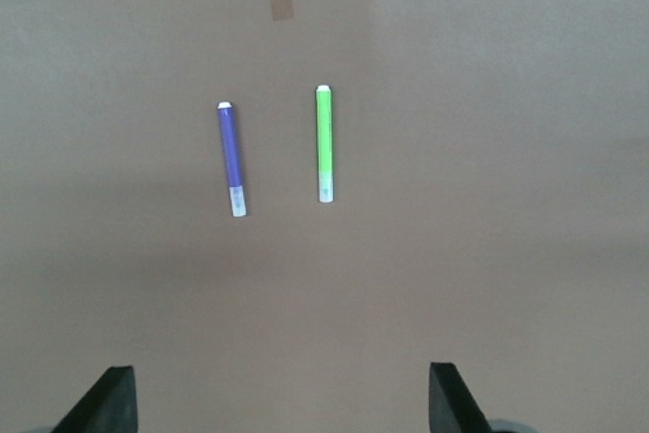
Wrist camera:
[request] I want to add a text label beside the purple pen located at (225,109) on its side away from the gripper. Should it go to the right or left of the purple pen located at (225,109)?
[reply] Left.
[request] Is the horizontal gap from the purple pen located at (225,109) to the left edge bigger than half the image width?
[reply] No.
